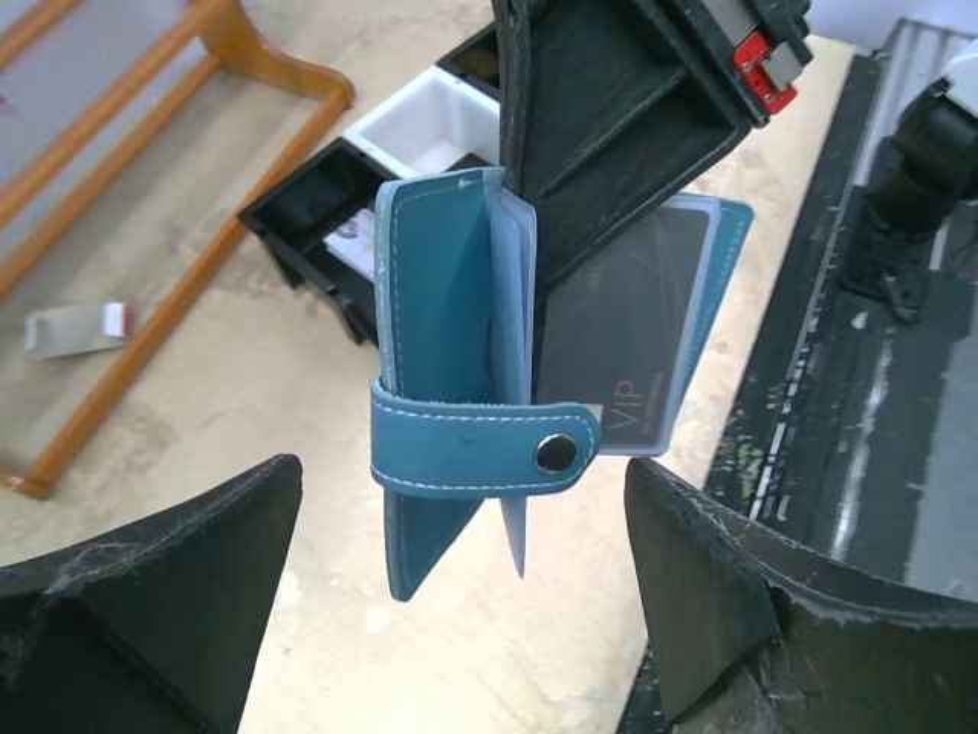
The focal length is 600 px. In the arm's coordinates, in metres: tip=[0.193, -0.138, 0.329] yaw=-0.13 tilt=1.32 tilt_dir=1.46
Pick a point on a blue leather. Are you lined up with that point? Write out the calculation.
Blue leather: pixel (450, 450)
Going straight down, the gripper lands at: (463, 472)
Offset right in the image ~ 0.001 m
Offset up in the image ~ -0.004 m
Image right, in the arm's axes = (cos(yaw), sin(yaw)) = (cos(-0.13), sin(-0.13)) = (0.992, -0.130)
Image up, in the arm's axes = (-sin(yaw), cos(yaw)) = (0.130, 0.992)
Move = offset right * image right + offset up * image up = 0.001 * (0.992, -0.130) + (-0.004) * (0.130, 0.992) = (0.000, -0.004) m
New position = tip + move = (0.193, -0.138) + (0.000, -0.004) = (0.193, -0.142) m
Length of the move = sqrt(0.000**2 + (-0.004)**2) = 0.004 m
Lined up (within 0.02 m)? 0.004 < 0.02, so yes
